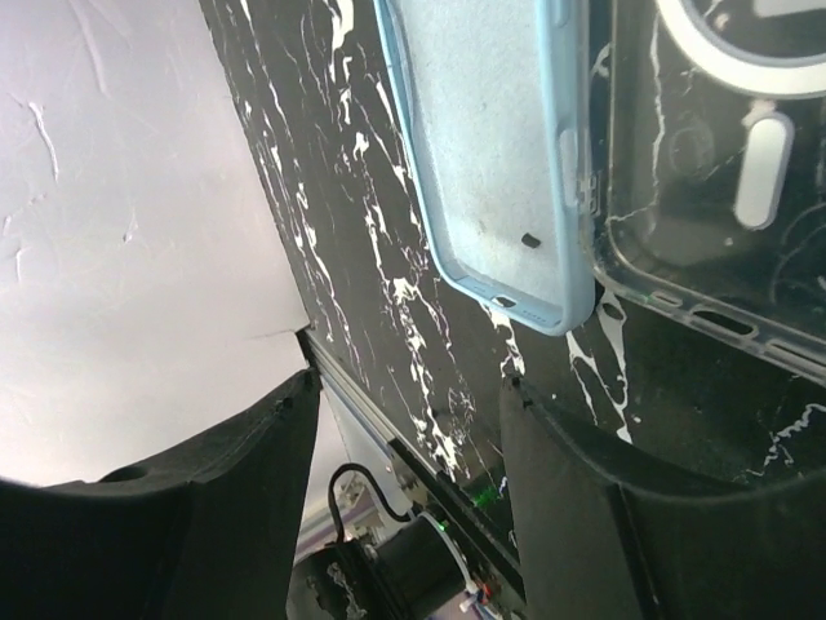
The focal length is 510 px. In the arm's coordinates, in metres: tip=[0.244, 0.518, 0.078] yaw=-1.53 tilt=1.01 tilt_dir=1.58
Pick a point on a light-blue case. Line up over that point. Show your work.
Light-blue case: pixel (488, 78)
Going straight down, the gripper lands at: (533, 317)
Error right in the image: about -0.044 m
Error up in the image: about 0.060 m
Image right, in the arm's axes = (cos(yaw), sin(yaw)) = (cos(-1.53), sin(-1.53)) = (0.041, -0.999)
Image up, in the arm's axes = (-sin(yaw), cos(yaw)) = (0.999, 0.041)
Move = error right * image right + error up * image up = -0.044 * (0.041, -0.999) + 0.060 * (0.999, 0.041) = (0.058, 0.046) m
Goal = tip + move = (0.244, 0.518) + (0.058, 0.046) = (0.302, 0.564) m
Distance to move = sqrt(0.058^2 + 0.046^2) = 0.074 m
Lined up to begin with (within 0.02 m)? 0.074 >= 0.02, so no
